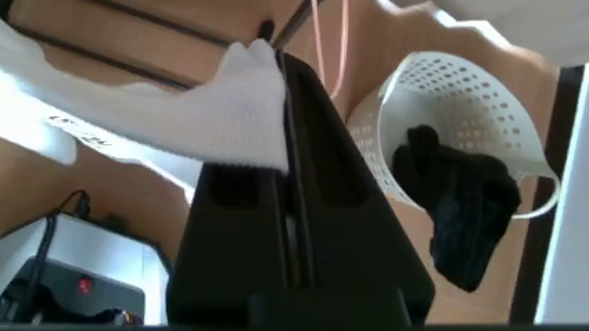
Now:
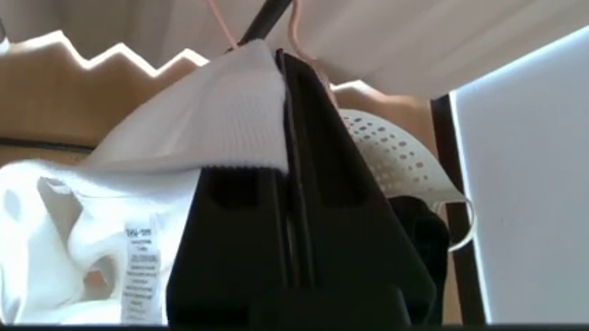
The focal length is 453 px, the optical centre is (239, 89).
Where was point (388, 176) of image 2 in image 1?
[480, 134]
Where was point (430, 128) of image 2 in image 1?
[551, 94]
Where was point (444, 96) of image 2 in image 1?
[578, 66]
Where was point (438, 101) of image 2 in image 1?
[569, 70]
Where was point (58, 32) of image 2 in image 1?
out of view
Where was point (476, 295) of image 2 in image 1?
[539, 270]
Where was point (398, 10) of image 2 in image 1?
out of view
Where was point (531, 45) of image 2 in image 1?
out of view
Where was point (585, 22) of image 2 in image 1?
out of view
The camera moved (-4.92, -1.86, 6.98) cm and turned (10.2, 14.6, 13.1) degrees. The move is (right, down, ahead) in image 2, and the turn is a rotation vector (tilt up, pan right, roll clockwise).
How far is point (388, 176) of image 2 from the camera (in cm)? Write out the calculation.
Same point in image 1: (480, 134)
Lens distortion: small
With the camera's turn undone = (480, 134) rotated by (-10.2, -14.6, -13.1) degrees = (364, 169)
Parallax in x = 364 − 388 = -24 px
Pixels from centre = 364 − 239 = 125 px
Depth = (focal length × move right − pixels from centre × move ahead) / parallax = (453 × (-4.92) − 125 × 6.98) / (-24) = (-2228.76 − 872.5) / (-24) = -3101.26 / (-24) = 129.2 cm
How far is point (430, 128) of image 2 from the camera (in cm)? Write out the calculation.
Same point in image 1: (551, 94)
Lens distortion: small
With the camera's turn undone = (551, 94) rotated by (-10.2, -14.6, -13.1) degrees = (408, 119)
Parallax in x = 408 − 430 = -22 px
Pixels from centre = 408 − 239 = 169 px
Depth = (focal length × move right − pixels from centre × move ahead) / parallax = (453 × (-4.92) − 169 × 6.98) / (-22) = (-2228.76 − 1179.62) / (-22) = -3408.38 / (-22) = 154.9 cm
